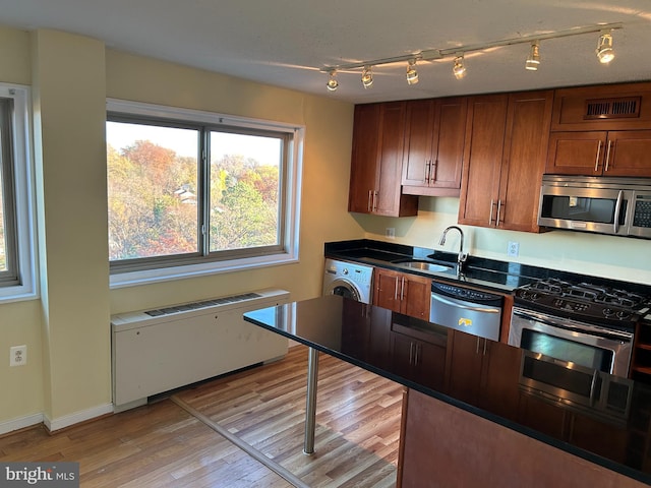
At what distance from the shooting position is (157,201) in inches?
134

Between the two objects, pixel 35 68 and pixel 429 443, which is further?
pixel 35 68

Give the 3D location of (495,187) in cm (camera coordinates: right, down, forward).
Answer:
(133, -44, 368)

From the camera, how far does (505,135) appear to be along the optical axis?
11.8 feet

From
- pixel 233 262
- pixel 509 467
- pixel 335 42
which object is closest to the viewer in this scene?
pixel 509 467

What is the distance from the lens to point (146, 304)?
131 inches

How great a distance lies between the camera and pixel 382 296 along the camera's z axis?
4188mm

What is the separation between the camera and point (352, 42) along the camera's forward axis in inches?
95.5

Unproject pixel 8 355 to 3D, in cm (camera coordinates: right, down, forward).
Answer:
(-185, 65, 275)

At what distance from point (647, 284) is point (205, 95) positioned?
344 cm

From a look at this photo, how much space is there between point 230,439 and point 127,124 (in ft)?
7.07

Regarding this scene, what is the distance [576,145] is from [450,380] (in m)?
2.29

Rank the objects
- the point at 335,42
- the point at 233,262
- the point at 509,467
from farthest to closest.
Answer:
the point at 233,262 → the point at 335,42 → the point at 509,467

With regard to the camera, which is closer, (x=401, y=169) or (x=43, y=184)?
(x=43, y=184)

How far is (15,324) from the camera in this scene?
2754mm

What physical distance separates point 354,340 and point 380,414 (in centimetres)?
134

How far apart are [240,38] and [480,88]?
189 centimetres

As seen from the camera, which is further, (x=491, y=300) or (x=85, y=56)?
(x=491, y=300)

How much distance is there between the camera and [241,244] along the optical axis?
13.1 feet

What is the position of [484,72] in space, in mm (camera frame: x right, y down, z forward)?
(995, -1071, 2945)

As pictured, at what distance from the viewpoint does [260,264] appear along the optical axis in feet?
13.2

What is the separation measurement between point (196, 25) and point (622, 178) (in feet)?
8.98

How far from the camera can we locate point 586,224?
10.5 feet
